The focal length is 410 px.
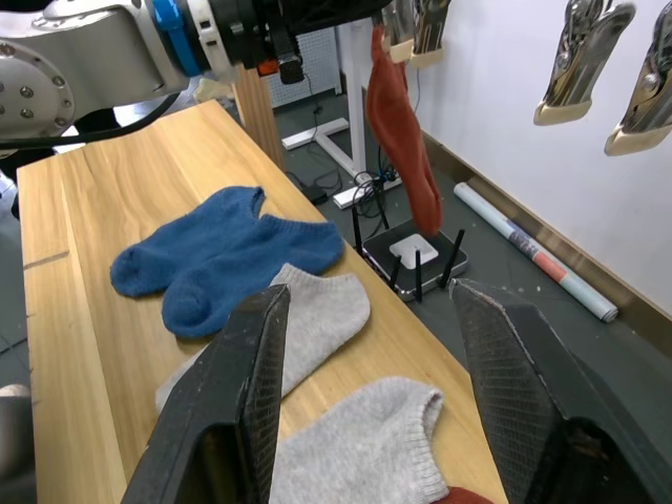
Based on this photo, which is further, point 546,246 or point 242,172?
point 546,246

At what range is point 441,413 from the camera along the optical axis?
0.281 metres

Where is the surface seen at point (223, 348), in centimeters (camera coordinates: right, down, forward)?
(-2.0, 1.7, 7.1)

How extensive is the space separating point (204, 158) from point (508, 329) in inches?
20.54

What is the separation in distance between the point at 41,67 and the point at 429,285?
1.025 m

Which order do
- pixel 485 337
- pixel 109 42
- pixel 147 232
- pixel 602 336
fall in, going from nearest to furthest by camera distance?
pixel 485 337, pixel 109 42, pixel 147 232, pixel 602 336

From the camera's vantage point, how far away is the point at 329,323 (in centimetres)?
32.9

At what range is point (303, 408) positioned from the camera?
298 mm

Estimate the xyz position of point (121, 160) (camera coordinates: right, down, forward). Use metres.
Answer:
(-0.297, -0.126, 0.556)

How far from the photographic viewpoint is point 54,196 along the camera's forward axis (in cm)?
50.8

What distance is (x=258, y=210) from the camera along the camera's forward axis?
439 millimetres

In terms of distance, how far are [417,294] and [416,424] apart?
852mm

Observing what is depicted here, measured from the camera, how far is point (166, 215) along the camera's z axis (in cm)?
46.3

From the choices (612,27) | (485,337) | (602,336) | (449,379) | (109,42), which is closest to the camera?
(485,337)

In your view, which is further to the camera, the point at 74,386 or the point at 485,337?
the point at 74,386

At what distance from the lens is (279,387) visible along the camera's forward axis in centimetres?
8.7

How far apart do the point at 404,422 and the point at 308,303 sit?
12.5 cm

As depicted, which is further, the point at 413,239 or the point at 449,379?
the point at 413,239

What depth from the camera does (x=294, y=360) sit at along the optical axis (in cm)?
31.4

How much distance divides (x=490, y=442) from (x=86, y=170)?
0.610 metres

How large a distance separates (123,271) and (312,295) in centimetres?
18.9

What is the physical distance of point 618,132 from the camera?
0.170m

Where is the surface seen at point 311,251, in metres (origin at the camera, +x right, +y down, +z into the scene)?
(-0.024, 0.000, 0.386)
